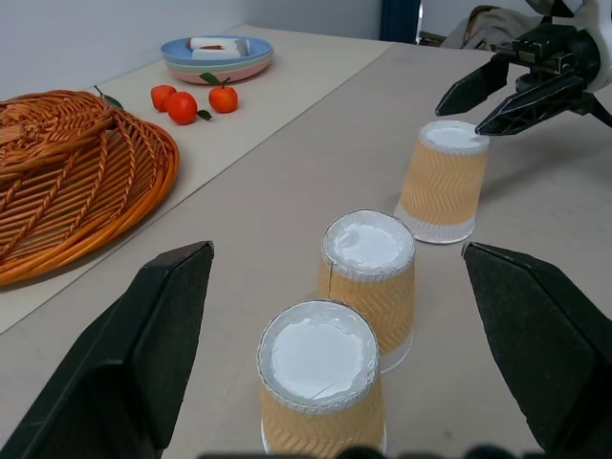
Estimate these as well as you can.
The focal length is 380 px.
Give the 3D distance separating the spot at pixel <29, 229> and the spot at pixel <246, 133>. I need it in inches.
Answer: 10.5 inches
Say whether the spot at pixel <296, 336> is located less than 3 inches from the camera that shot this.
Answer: Nope
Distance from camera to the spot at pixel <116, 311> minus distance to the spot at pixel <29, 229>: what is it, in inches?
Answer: -8.9 inches
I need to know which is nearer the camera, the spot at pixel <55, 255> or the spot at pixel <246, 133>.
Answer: The spot at pixel <55, 255>
